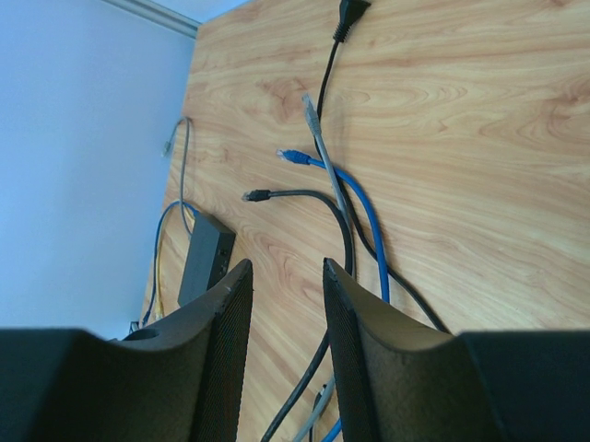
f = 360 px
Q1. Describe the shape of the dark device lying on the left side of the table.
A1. A flat rectangular box

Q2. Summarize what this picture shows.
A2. A black two-fingered gripper is held over a wood-grain table with blue, grey and black cables and a small dark box on it.

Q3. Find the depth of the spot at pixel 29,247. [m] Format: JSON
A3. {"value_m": 0.746}

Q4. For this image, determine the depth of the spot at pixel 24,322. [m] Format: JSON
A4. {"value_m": 0.780}

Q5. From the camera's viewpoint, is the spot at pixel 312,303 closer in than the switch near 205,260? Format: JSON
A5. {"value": true}

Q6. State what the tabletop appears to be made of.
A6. It appears to be made of light wood or a wood-look laminate.

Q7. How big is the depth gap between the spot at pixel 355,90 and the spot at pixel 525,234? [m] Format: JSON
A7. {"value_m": 0.134}

